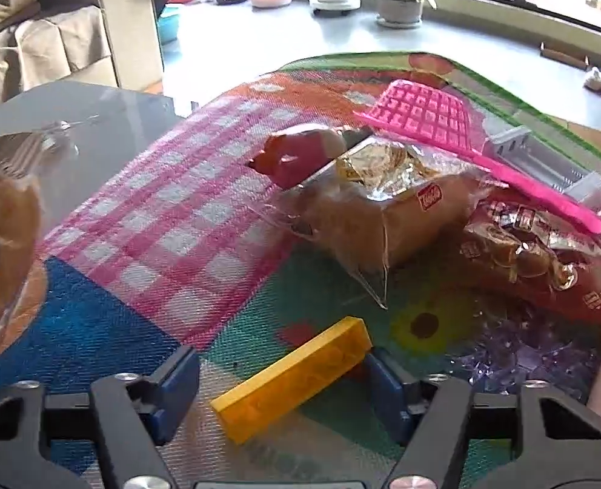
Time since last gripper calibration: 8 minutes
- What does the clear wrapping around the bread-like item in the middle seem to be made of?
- It seems to be made of thin, clear plastic.
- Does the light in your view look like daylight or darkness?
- Daylight
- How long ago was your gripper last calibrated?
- It was last calibrated 8 minutes ago.
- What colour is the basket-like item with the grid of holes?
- Bright pink
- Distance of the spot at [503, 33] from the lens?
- 230.7 cm
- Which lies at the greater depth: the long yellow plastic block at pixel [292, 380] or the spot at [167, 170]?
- the spot at [167, 170]
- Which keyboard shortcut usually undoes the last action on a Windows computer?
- Ctrl+Z
